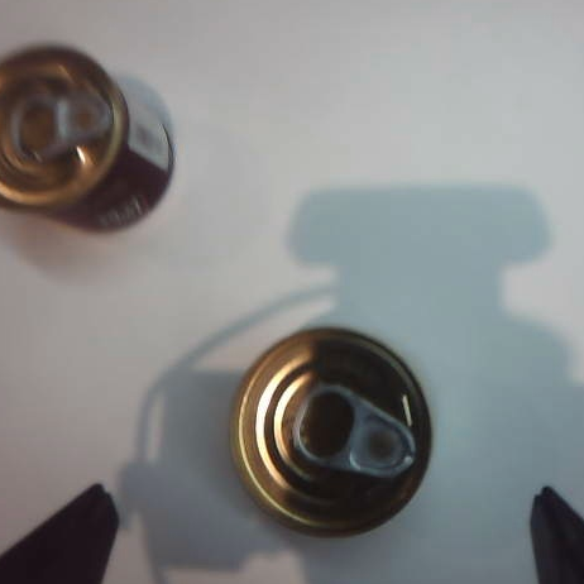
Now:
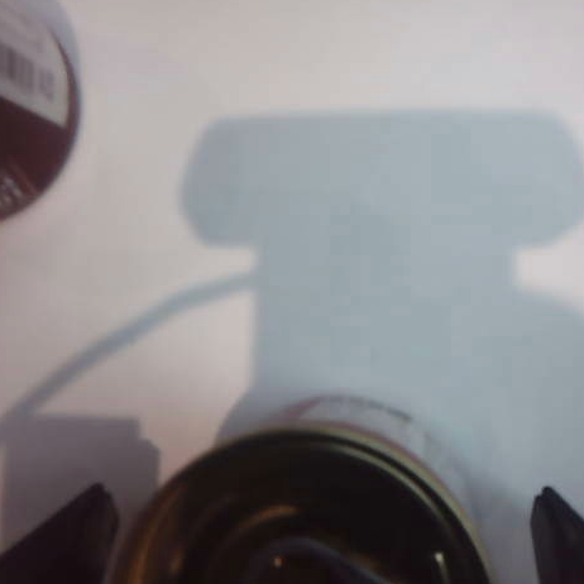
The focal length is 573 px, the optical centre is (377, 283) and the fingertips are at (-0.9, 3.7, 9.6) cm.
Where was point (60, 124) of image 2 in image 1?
[165, 169]
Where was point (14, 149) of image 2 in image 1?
[142, 183]
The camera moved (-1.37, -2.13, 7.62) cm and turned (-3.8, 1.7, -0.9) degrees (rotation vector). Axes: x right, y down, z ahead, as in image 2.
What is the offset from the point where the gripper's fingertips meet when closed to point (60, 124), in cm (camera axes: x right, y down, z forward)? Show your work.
In image 1: (165, 169)
Lens distortion: small
Without the rotation = (165, 169) rotated by (3.8, -1.7, 0.9) degrees = (144, 124)
Shift in x = 144 − 60 = 84 px
Pixels from centre = 144 − 377 = -233 px
Depth = (focal length × move right − pixels from centre × move ahead) / shift = (573 × (-1.37) − (-233) × 7.62) / 84 = (-785.01 − (-1775.46)) / 84 = 990.45 / 84 = 11.8 cm
Right of the camera = (x − centre x) × depth / focal length = (60 − 377) × 11.8 / 573 = -6.5 cm
Down from the camera = (y − centre y) × depth / focal length = (124 − 283) × 11.8 / 573 = -3.3 cm
From the fingertips = (right, down, depth) − fingertips = (-6.5, -3.3, 11.8) − (-0.9, 3.7, 9.6) = (-5.6, -7.0, 2.2) cm
Between the fingers? no
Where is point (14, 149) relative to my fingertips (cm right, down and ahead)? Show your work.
In image 1: (142, 183)
Lens distortion: small
Without the rotation = (142, 183) rotated by (3.8, -1.7, 0.9) degrees = (120, 138)
Shift in x = 120 − 14 = 106 px
Pixels from centre = 120 − 377 = -257 px
Depth = (focal length × move right − pixels from centre × move ahead) / shift = (573 × (-1.37) − (-257) × 7.62) / 106 = (-785.01 − (-1958.34)) / 106 = 1173.33 / 106 = 11.1 cm
Right of the camera = (x − centre x) × depth / focal length = (14 − 377) × 11.1 / 573 = -7.0 cm
Down from the camera = (y − centre y) × depth / focal length = (149 − 283) × 11.1 / 573 = -2.6 cm
From the fingertips = (right, down, depth) − fingertips = (-7.0, -2.6, 11.1) − (-0.9, 3.7, 9.6) = (-6.1, -6.3, 1.5) cm
Between the fingers? no
